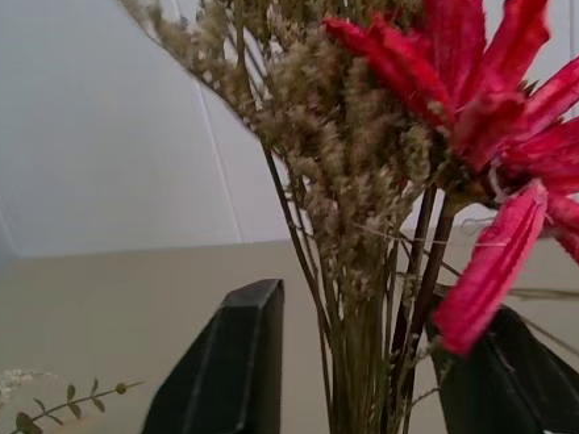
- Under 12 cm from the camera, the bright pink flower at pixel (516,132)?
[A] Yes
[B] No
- A
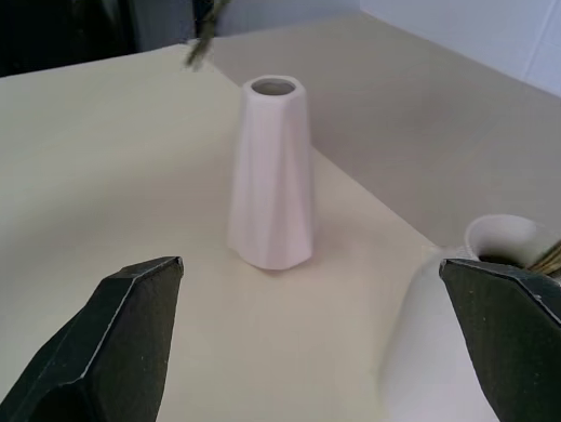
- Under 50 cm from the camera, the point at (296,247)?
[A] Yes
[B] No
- A
